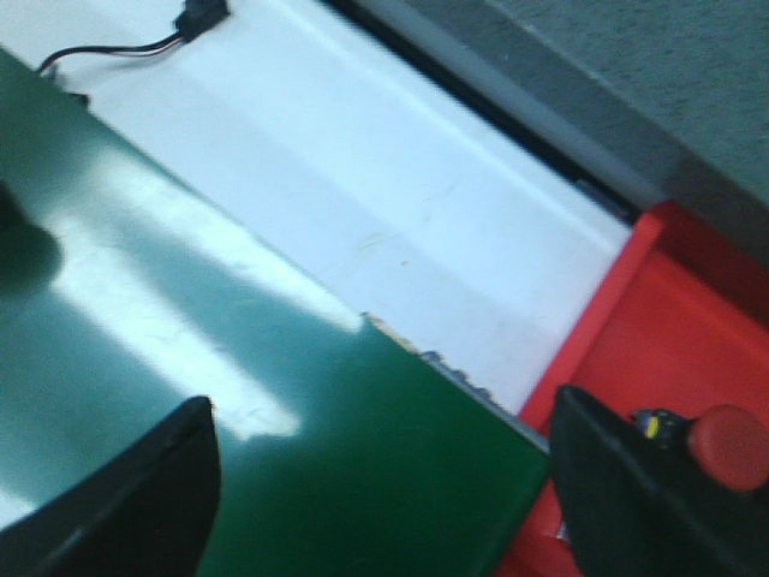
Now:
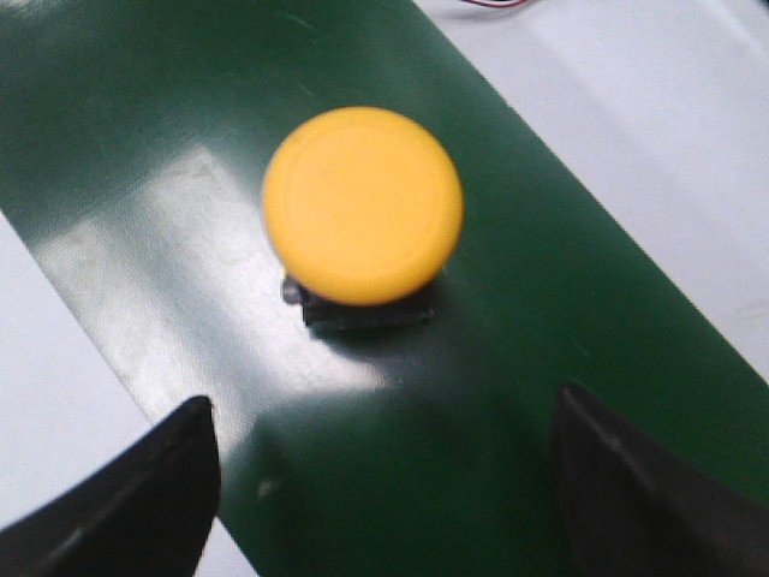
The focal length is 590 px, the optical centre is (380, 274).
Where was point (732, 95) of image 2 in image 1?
[336, 93]
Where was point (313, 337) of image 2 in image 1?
out of view
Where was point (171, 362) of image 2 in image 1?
out of view
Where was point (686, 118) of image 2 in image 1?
[305, 115]
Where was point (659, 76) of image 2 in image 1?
[281, 88]
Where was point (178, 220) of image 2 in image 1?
out of view
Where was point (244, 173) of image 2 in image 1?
out of view
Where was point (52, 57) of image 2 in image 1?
out of view
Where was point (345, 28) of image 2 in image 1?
out of view
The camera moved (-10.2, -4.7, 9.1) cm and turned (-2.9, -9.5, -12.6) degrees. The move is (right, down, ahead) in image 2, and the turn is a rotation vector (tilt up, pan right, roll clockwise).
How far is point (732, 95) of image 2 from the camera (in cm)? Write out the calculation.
Same point in image 1: (336, 93)
Lens distortion: small
With the camera's turn undone = (336, 93) rotated by (2.9, 9.5, 12.6) degrees = (478, 64)
Parallax in x = 478 - 732 = -254 px
Pixels from centre = 478 - 380 = 98 px
Depth = (focal length * move right - pixels from centre * move ahead) / parallax = (590 * (-10.2) - 98 * 9.1) / (-254) = (-6018 - 891.8) / (-254) = -6909.8 / (-254) = 27.2 cm
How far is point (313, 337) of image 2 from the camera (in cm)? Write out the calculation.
Same point in image 1: out of view, so can't triangulate
Estimated depth ~ 18.0 cm
